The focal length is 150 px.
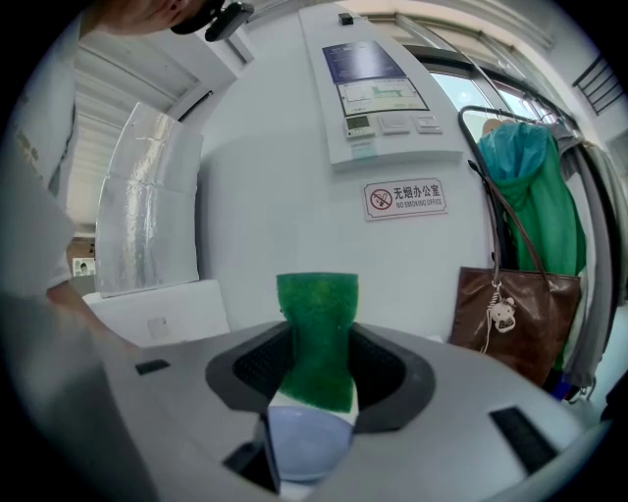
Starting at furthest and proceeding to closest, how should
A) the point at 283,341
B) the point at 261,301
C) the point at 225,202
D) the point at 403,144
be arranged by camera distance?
the point at 225,202 → the point at 261,301 → the point at 403,144 → the point at 283,341

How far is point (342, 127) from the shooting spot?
0.394 m

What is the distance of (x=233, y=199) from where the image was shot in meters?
0.543

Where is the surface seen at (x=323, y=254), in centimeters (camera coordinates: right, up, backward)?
(1.6, -1.5, -44.9)

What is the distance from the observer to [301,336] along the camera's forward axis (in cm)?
9.4

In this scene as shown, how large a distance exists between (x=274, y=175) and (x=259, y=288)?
41.3 cm

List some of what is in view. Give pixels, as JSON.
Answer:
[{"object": "brown bag", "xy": [515, 315]}, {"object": "green coat", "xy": [535, 195]}]

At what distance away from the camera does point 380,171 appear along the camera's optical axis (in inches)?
16.11

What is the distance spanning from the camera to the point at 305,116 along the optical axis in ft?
1.553

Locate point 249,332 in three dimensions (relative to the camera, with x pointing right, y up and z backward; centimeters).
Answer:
(-4.4, -5.4, -8.3)

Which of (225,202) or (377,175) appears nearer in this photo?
(377,175)

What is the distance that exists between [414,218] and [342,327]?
415 millimetres

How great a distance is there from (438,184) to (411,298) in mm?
355

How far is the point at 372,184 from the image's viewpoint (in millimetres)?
415

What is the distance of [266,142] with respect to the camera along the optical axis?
1.686 ft

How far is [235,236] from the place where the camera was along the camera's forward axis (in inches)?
20.98

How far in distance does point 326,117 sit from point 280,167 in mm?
243

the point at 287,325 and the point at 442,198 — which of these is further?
the point at 442,198
